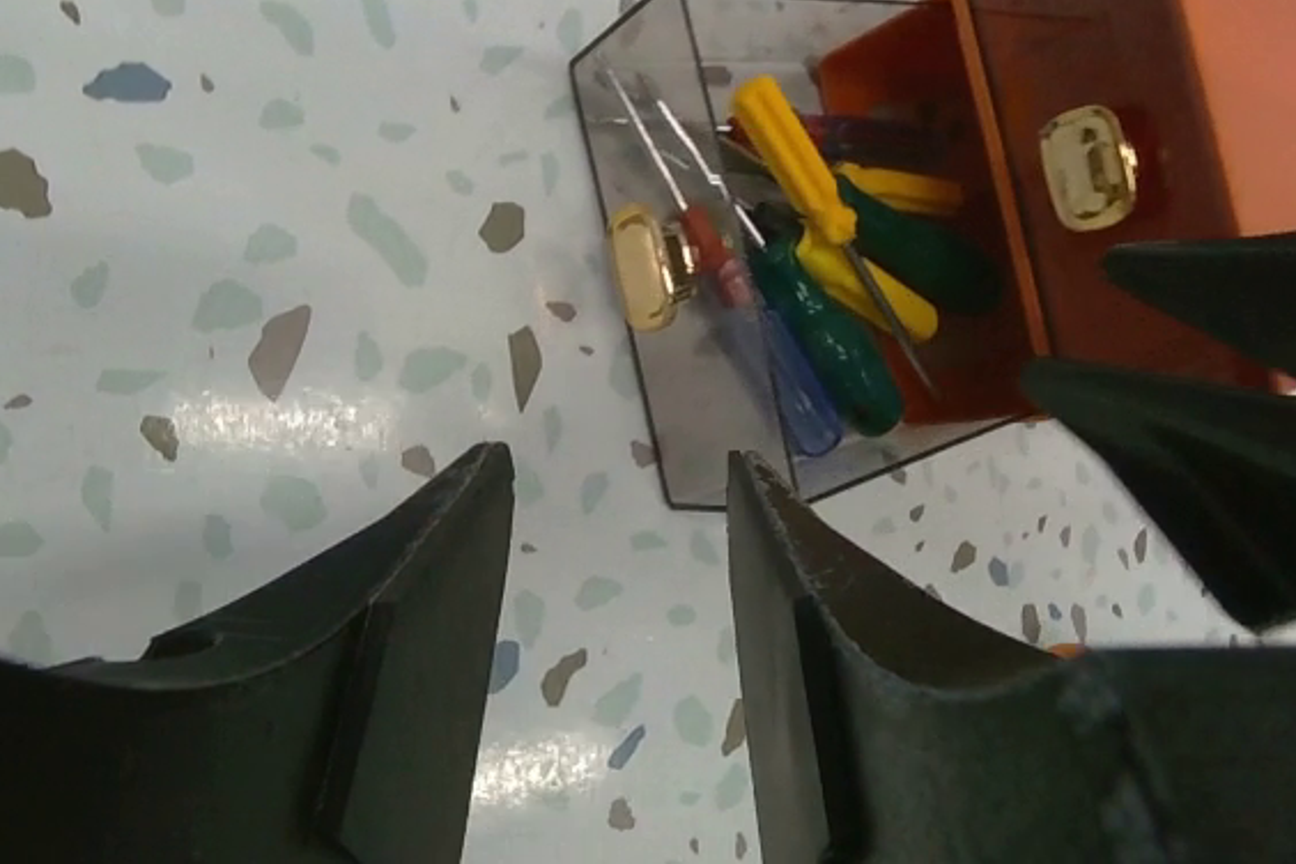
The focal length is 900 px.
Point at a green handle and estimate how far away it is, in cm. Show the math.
Position in the image: (844, 357)
Edge pixels: (770, 245), (890, 427)
Size in the image = √((890 - 770)² + (427 - 245)²) = 218 px
Physical size ≈ 8.4 cm
Depth = focal length × physical size / size in the image = 900 × 8.4 / 218 = 34.7 cm
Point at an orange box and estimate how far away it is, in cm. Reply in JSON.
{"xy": [1228, 26], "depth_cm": 28.8}
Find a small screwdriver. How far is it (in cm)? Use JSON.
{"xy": [761, 111], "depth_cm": 30.5}
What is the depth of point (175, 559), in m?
0.222
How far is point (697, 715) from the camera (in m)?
0.303
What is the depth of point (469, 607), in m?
0.106
